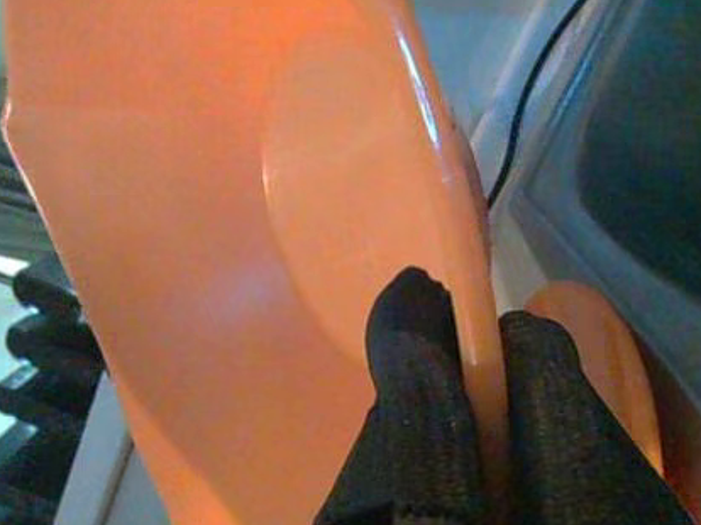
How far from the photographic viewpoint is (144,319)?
0.24 m

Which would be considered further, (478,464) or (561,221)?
(561,221)

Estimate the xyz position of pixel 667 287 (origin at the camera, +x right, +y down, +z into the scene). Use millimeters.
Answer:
(110, 9, 225)

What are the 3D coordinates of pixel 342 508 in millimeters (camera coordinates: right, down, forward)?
(-1, 23, 63)

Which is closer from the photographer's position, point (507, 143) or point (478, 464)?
point (478, 464)

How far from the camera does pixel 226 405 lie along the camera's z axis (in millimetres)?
233

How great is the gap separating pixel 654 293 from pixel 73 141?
204 millimetres

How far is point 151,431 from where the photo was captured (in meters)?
0.24

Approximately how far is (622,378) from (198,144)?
15.0 centimetres

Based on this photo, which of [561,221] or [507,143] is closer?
[561,221]

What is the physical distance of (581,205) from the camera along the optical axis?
356mm

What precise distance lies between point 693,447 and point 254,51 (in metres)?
0.16

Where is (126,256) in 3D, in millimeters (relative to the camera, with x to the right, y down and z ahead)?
(-77, -1, 243)

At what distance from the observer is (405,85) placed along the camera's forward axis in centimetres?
7.8

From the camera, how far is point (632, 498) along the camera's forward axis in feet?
0.19

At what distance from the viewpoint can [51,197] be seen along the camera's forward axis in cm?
24.1

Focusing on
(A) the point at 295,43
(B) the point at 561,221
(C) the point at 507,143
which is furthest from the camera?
(C) the point at 507,143

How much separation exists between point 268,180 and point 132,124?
0.158 feet

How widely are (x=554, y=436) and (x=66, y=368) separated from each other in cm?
72.4

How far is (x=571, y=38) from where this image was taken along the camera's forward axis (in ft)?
1.63

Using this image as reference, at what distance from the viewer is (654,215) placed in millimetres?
344

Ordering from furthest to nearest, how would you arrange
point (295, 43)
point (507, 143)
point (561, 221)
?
point (507, 143), point (561, 221), point (295, 43)

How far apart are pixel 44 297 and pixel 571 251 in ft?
1.77
